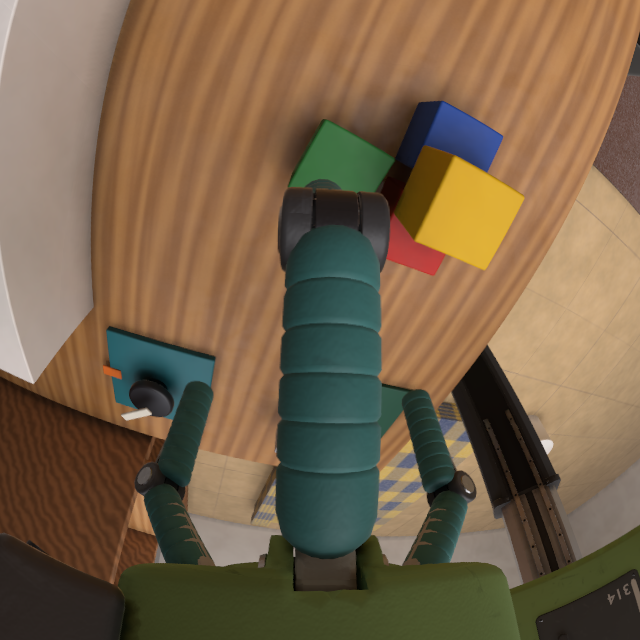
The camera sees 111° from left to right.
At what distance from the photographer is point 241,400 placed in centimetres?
41.4

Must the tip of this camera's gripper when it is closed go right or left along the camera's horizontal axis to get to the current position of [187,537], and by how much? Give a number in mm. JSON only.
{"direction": "left", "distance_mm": 36}

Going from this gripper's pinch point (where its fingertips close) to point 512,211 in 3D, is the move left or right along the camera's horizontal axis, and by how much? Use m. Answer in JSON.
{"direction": "right", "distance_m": 0.117}

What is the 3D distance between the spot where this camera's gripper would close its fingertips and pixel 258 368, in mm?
264

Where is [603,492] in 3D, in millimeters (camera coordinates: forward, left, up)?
(3197, -4273, -2600)

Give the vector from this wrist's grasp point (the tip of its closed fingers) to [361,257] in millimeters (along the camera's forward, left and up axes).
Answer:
(-88, -9, 18)

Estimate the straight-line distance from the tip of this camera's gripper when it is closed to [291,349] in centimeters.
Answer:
9.0

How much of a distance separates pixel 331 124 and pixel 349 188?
4.6cm

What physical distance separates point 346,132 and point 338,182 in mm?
35

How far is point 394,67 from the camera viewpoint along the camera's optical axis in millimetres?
204

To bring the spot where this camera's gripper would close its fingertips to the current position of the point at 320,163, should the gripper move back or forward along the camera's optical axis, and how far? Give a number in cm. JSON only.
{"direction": "forward", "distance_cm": 7.2}

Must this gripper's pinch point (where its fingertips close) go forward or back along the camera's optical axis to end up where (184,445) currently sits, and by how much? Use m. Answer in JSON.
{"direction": "back", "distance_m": 0.018}

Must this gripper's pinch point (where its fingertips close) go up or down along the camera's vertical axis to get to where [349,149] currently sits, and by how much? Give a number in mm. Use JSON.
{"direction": "up", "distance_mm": 122}

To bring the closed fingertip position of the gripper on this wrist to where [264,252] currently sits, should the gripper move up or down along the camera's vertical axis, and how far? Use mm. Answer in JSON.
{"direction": "up", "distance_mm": 72}

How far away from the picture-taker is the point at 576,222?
1065mm

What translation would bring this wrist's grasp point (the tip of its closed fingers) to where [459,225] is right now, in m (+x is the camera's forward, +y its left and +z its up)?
(0.042, -0.083, 0.064)

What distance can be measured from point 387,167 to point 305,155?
0.183 ft

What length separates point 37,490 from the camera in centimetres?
31.8

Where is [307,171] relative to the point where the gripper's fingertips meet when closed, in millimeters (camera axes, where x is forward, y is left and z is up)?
(75, 5, 109)

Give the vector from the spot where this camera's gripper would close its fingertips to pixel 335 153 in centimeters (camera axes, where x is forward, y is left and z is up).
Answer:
(6.9, -1.3, 12.0)
